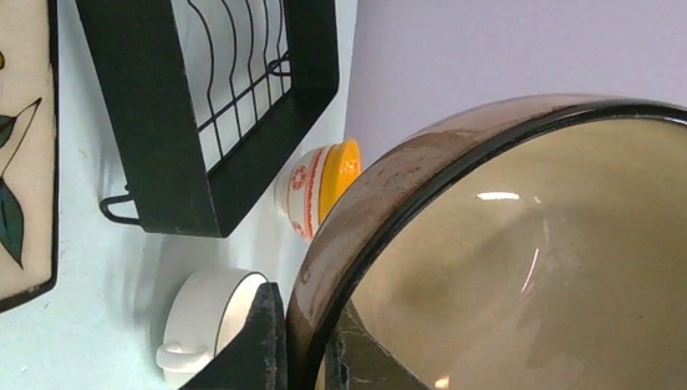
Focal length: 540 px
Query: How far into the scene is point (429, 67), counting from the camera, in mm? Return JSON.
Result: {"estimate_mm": 905}
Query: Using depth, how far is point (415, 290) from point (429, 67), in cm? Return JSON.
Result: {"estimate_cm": 78.5}
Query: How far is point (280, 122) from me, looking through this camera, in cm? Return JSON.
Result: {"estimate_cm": 47.1}
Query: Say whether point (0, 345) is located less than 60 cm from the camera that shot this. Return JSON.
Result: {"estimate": true}
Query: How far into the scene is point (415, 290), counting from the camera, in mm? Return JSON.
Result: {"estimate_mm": 167}
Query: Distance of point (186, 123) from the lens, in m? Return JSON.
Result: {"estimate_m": 0.267}
